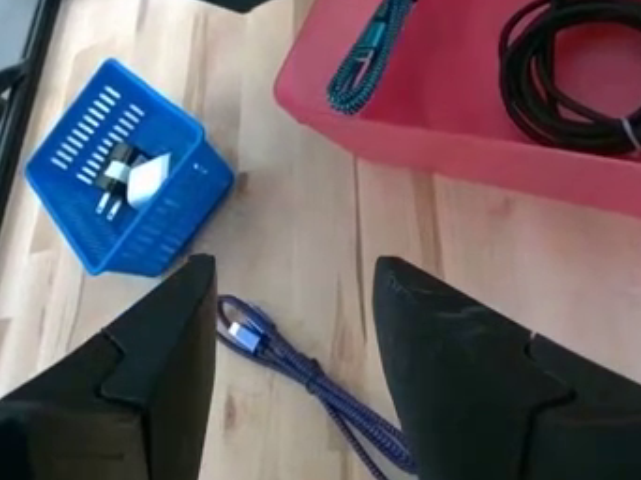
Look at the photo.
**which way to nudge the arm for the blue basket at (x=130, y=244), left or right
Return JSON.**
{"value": "left"}

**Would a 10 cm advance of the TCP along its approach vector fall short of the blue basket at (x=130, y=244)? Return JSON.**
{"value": true}

